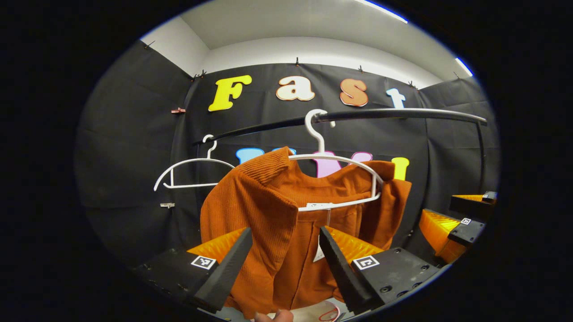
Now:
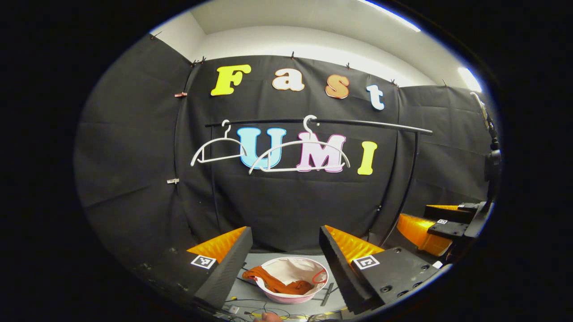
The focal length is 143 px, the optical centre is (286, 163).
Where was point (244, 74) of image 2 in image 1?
[244, 85]
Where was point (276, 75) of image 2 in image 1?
[281, 84]
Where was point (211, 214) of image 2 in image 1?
hidden
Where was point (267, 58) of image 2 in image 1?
[269, 67]
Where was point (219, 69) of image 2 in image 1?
[218, 82]
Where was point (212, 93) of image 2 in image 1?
[210, 108]
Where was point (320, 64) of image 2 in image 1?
[329, 68]
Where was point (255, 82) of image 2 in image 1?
[256, 94]
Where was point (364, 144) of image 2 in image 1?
[394, 160]
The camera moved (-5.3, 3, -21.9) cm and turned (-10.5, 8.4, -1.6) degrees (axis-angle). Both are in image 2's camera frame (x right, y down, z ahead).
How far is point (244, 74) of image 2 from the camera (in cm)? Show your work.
Match in image 1: (244, 85)
Lens distortion: too large to triangulate
Depth by eye ≈ 87.8 cm
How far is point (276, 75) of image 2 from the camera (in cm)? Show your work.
Match in image 1: (281, 84)
Lens distortion: too large to triangulate
Depth by eye ≈ 90.8 cm
